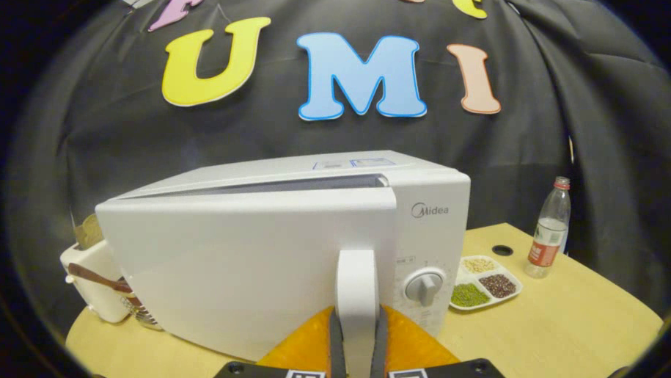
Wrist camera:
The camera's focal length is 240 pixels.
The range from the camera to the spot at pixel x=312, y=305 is 155 millimetres.
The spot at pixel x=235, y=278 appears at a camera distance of 155 millimetres.
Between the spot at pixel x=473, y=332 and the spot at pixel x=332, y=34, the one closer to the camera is the spot at pixel x=473, y=332.
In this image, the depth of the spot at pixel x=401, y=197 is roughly 186 millimetres.
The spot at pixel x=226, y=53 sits 531 millimetres from the camera.
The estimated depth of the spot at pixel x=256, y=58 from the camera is 546 millimetres.
